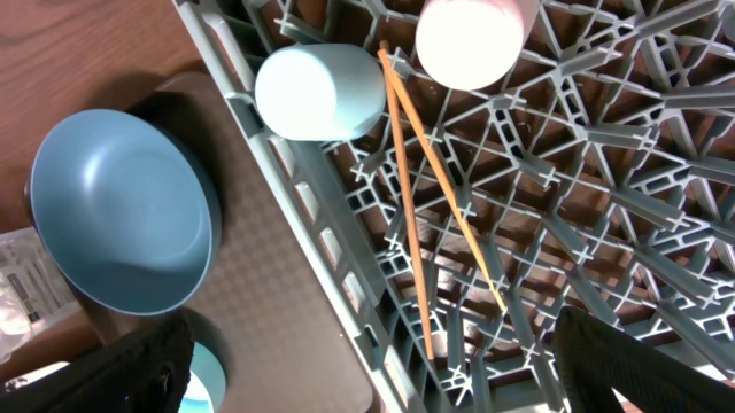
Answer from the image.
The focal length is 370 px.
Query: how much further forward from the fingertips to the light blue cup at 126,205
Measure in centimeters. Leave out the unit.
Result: 29.1
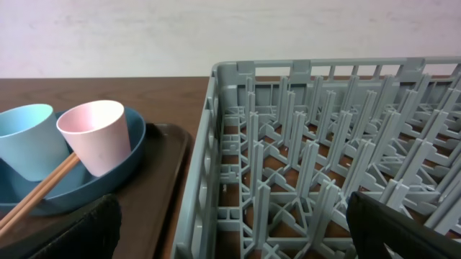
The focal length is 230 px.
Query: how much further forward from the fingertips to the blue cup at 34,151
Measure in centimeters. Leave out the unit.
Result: 16.7
